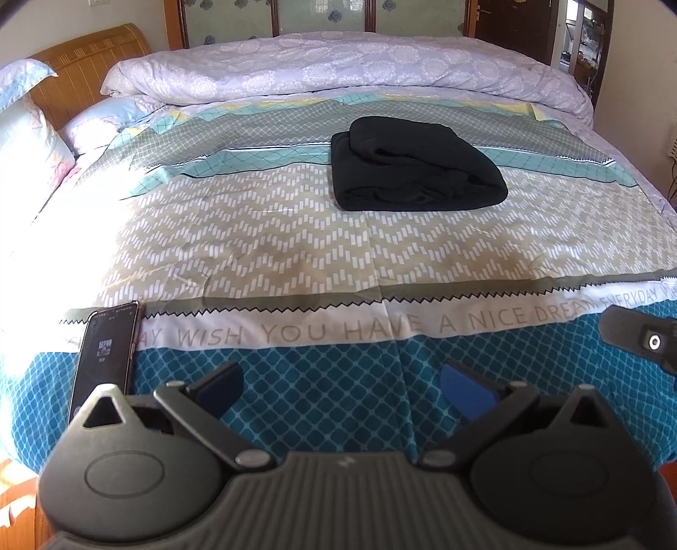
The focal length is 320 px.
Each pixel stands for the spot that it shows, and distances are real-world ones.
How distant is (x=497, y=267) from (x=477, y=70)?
0.875 metres

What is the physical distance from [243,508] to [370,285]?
246 mm

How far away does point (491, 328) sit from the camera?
0.814 ft

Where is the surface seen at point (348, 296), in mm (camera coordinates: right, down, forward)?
(2, 5, 273)

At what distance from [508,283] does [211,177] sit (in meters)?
0.430

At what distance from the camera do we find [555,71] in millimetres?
740

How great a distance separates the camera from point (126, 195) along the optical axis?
1.363ft

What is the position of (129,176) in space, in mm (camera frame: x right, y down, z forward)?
(-407, -214, 457)

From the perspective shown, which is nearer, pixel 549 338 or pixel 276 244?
pixel 549 338

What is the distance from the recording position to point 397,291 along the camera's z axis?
27.5 centimetres

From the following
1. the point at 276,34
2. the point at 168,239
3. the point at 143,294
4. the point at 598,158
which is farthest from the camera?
the point at 276,34

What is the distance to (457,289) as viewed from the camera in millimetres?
277

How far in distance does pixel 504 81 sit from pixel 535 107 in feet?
0.649

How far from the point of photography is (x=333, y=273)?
11.53 inches

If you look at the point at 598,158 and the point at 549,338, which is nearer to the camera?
the point at 549,338

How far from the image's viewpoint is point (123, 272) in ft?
0.978

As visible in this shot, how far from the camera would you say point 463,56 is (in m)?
0.771
